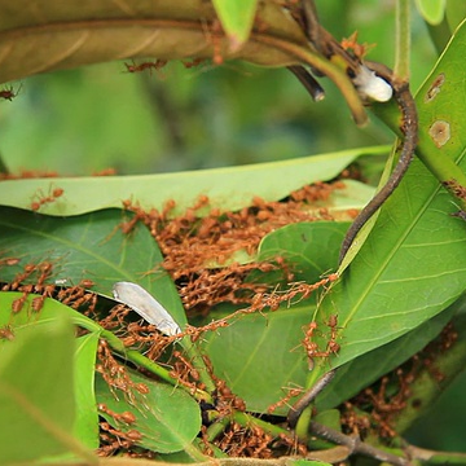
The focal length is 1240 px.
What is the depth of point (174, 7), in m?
0.253
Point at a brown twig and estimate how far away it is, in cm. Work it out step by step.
Location: (403, 158)
Edge pixels: (341, 262), (408, 83)
Apparent size = √((408 − 341)² + (262 − 83)²) = 191 px
Actual size ≈ 4.2 cm
Distance from the camera = focal length × actual size / apparent size = 1240 × 4.2 / 191 = 27.3 cm
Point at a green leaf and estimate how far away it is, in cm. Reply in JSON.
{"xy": [165, 185], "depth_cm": 35.8}
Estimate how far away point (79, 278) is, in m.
0.316
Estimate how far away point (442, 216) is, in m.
0.294
